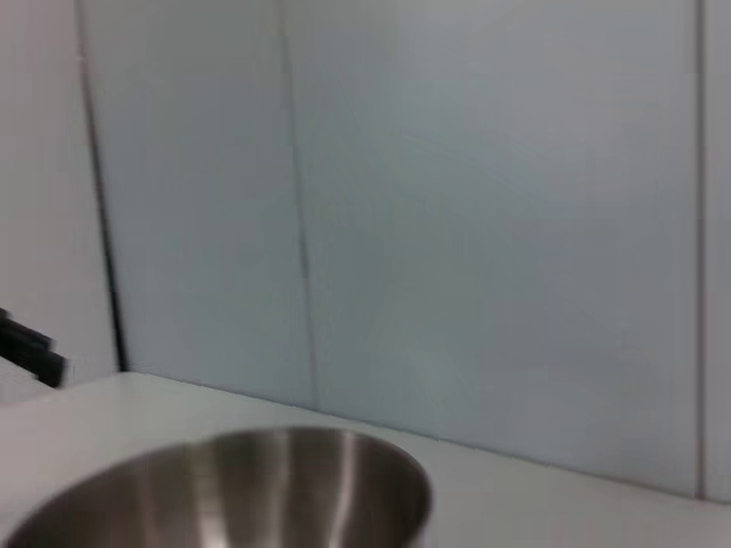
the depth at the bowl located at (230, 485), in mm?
Somewhere near 450 mm.
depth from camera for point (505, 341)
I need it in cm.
Close to 59 cm.
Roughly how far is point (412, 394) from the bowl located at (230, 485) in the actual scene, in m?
Best guess: 0.26 m.
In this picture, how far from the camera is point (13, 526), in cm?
Roughly 56 cm from the viewpoint.
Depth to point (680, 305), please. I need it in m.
Roughly 0.50 m.
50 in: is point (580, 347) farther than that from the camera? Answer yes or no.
No.
